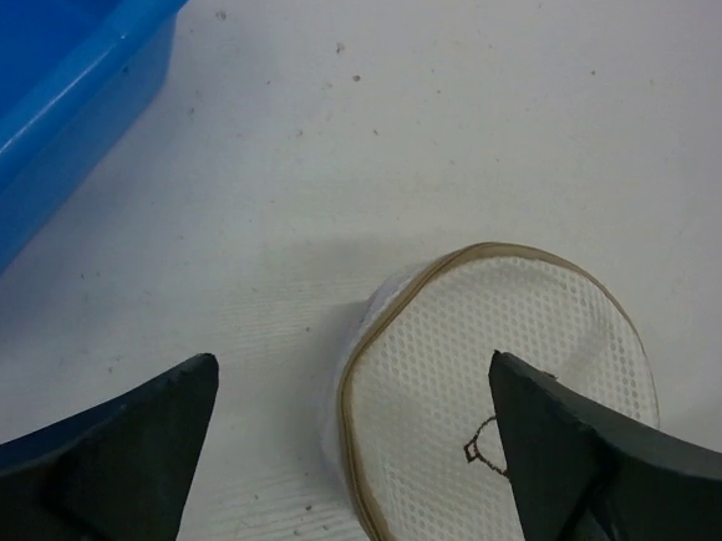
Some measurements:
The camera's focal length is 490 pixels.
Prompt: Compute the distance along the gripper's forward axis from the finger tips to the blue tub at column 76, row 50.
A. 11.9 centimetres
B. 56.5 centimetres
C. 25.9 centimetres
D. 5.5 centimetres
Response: A

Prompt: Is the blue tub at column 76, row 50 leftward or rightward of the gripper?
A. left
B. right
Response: A

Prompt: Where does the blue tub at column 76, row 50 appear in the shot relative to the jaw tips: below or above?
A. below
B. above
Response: B

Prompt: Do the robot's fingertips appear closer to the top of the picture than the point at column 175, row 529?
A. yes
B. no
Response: A

